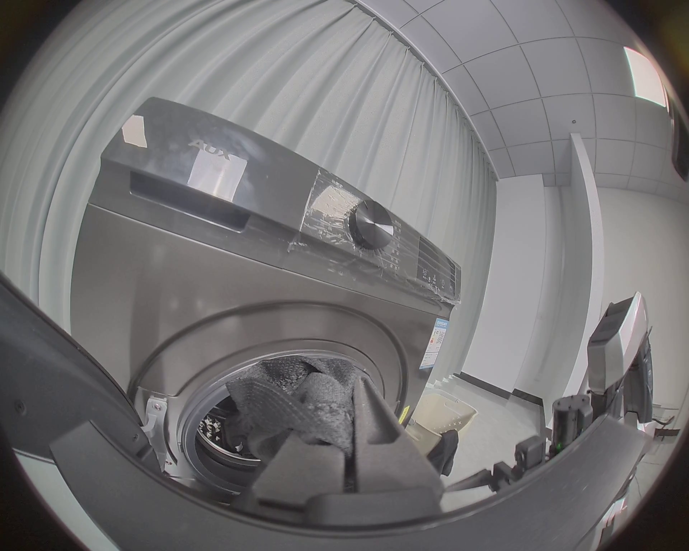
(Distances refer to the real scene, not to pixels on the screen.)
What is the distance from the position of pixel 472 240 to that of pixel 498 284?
0.860 m

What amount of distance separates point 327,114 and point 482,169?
7.232 ft

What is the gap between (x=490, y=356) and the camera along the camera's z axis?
176.7cm

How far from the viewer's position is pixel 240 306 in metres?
0.163

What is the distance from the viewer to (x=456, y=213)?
4.598ft

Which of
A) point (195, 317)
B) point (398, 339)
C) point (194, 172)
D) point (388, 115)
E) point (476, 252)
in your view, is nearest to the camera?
point (194, 172)

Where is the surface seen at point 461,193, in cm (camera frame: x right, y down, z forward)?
(107.5, -74.0, 145.3)

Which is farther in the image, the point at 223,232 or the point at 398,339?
the point at 398,339

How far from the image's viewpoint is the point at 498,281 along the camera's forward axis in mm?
1938

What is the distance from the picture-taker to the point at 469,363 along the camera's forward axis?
191.8cm

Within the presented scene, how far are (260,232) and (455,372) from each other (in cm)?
255.6

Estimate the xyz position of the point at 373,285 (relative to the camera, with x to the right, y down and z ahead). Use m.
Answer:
(0.038, 0.014, 0.241)

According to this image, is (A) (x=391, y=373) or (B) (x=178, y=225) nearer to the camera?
(B) (x=178, y=225)

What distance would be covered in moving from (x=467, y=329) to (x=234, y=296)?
2.316 m

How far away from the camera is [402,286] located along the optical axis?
0.271 m

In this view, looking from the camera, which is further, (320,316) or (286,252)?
(320,316)

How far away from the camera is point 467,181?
1.538 metres

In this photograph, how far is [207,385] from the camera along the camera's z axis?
154 mm

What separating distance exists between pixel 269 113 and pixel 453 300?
936 millimetres

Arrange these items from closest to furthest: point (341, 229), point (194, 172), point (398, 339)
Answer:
point (194, 172), point (341, 229), point (398, 339)

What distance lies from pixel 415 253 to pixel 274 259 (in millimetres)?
211

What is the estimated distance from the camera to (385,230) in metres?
0.223

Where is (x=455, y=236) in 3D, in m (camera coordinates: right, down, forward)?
(0.939, -0.321, 1.416)
